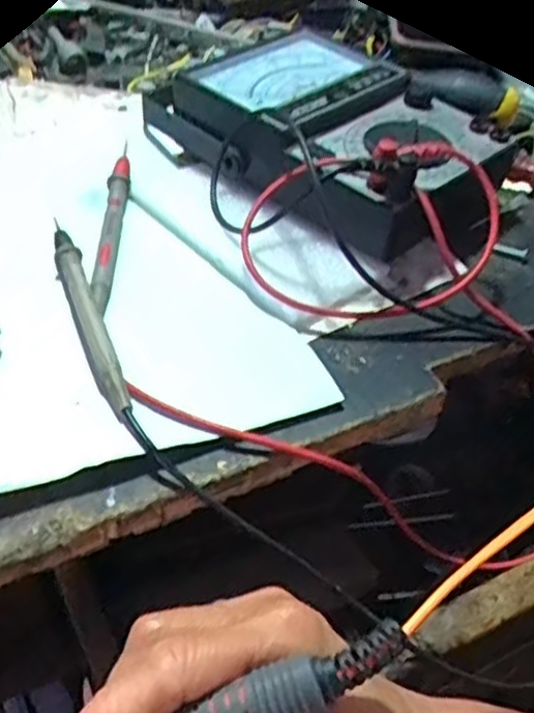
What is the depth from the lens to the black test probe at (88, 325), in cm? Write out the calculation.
Edges: (56, 228), (124, 420)
Real size across the line of sight ≈ 9.3 cm
Size in the image = √((124 − 56)² + (420 − 228)²) = 204 px
Focal length ≈ 740 px
Distance from the camera = focal length × real size / size in the image = 740 × 9.3 / 204 = 33.7 cm
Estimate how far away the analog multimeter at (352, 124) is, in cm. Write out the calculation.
Edges: (197, 64), (478, 222)
Real size across the line of sight ≈ 17.9 cm
Size in the image = √((478 − 197)² + (222 − 64)²) = 322 px
Distance from the camera = focal length × real size / size in the image = 740 × 17.9 / 322 = 41.1 cm
